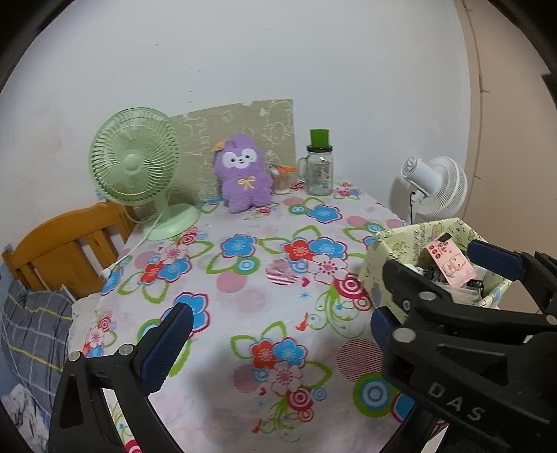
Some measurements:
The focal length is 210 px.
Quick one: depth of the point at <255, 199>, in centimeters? 54.1cm
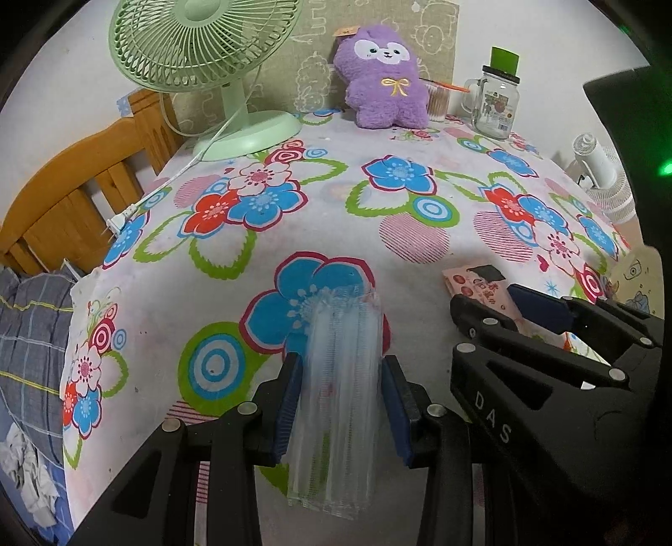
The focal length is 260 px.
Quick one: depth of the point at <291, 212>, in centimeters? 20.5cm
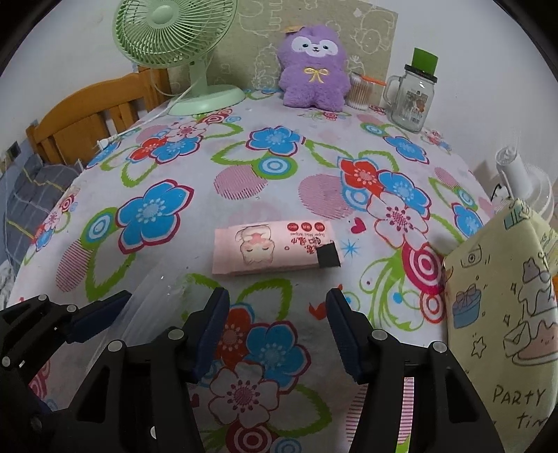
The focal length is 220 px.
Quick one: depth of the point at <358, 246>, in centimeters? 16.4cm
